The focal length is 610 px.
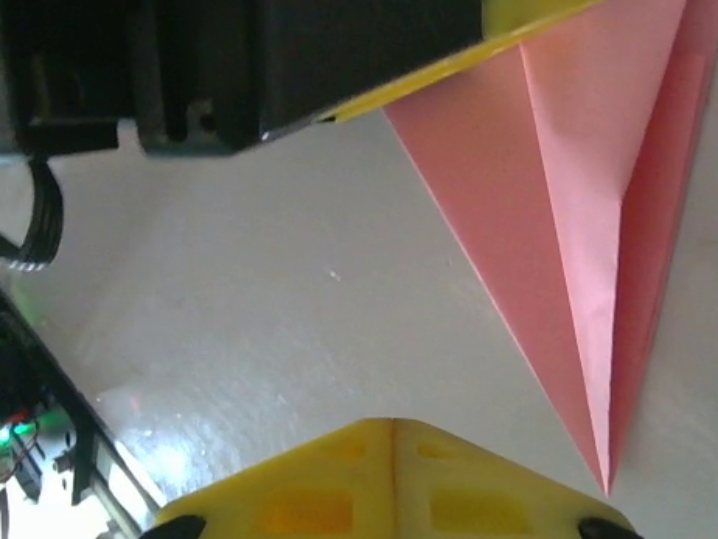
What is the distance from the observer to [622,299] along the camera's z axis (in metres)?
0.134

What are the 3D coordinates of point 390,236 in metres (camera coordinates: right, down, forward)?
(0.009, -0.010, 0.180)

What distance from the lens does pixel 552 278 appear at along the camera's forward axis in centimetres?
14.7

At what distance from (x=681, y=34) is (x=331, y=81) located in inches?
3.02

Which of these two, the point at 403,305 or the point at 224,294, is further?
the point at 224,294

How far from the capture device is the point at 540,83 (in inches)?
5.43

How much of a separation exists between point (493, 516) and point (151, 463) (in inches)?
10.92

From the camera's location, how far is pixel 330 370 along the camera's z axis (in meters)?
0.209

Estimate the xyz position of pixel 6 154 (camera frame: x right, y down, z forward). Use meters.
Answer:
(-0.046, -0.015, 0.080)

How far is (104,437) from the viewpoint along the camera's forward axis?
35.2cm

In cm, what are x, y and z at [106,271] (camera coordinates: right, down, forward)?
(-12.7, 0.0, 31.3)

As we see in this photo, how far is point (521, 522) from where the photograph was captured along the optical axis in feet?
0.227

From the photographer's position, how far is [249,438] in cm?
25.0

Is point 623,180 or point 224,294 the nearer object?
point 623,180

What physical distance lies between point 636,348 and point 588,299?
0.015 metres

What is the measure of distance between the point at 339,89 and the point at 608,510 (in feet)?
0.209

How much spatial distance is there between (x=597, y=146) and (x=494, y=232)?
0.034m

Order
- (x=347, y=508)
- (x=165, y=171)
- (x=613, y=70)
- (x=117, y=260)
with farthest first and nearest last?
1. (x=117, y=260)
2. (x=165, y=171)
3. (x=613, y=70)
4. (x=347, y=508)

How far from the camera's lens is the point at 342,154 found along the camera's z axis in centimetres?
18.7

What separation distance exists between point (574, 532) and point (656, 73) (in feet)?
0.319

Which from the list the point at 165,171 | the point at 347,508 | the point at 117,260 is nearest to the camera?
the point at 347,508

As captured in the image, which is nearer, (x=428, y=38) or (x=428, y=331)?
(x=428, y=38)

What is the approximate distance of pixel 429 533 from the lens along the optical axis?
0.206ft
